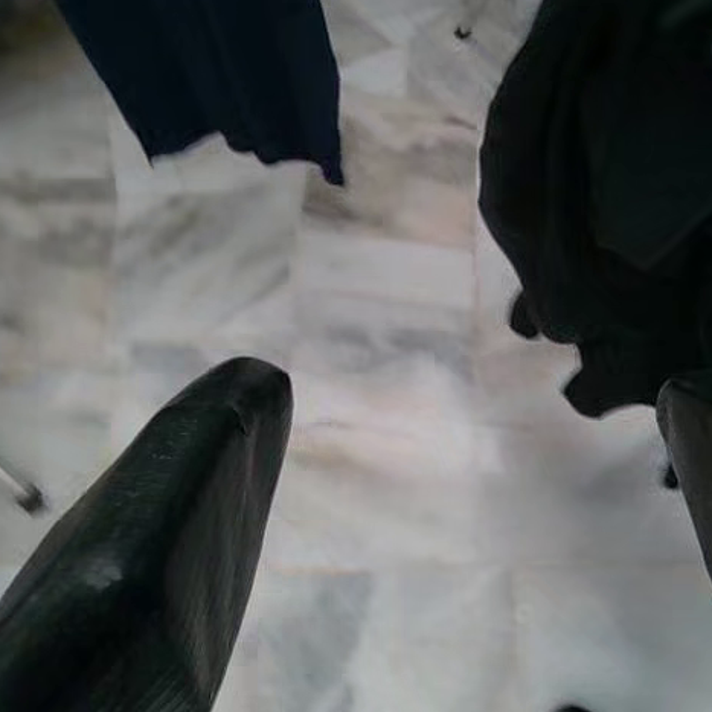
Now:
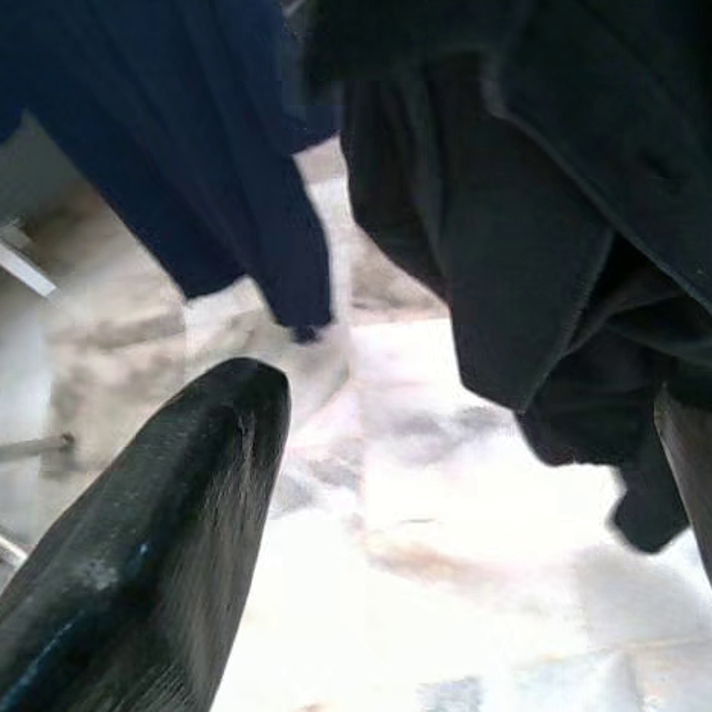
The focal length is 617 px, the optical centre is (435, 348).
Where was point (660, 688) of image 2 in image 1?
[534, 599]
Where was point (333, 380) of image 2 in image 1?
[270, 278]
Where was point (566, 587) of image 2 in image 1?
[466, 504]
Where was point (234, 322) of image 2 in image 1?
[173, 200]
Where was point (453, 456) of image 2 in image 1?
[379, 370]
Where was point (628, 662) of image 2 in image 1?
[509, 574]
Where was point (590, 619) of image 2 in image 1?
[483, 534]
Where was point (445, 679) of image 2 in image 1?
[341, 571]
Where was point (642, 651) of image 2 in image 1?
[523, 567]
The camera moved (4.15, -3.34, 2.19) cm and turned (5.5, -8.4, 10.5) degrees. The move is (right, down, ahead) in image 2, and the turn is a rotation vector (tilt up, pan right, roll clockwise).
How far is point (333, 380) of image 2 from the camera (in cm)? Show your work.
Match in image 1: (270, 278)
Lens distortion: small
Corrected for the turn = (270, 278) rotated by (-5.5, 8.4, -10.5) degrees = (360, 360)
Disparity in x = 360 - 333 = 27 px
Pixels from centre = 360 - 435 = -75 px
Depth = (focal length · move right - pixels from centre · move ahead) / disparity = (617 · 4.15 - (-75) · 2.19) / 27 = (2560.55 - (-164.25)) / 27 = 2724.8 / 27 = 100.9 cm
